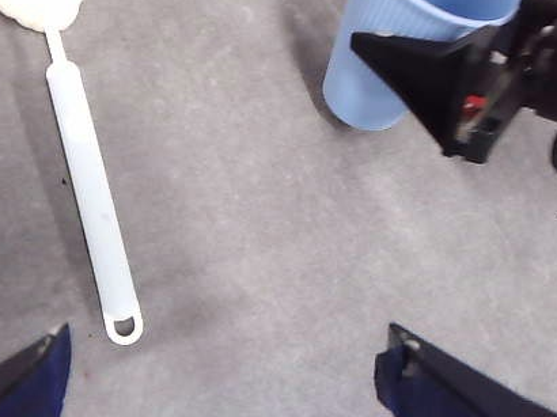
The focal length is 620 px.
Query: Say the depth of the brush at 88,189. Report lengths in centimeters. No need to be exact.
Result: Roughly 33 cm from the viewpoint.
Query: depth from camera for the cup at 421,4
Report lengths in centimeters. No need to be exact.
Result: I'd estimate 32 cm.
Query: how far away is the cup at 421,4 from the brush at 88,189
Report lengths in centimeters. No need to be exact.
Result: About 20 cm, straight-line.
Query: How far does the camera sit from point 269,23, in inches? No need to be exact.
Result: It's 18 in away.
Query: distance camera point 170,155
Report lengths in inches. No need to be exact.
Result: Looks like 15 in.
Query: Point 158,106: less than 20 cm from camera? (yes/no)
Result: No
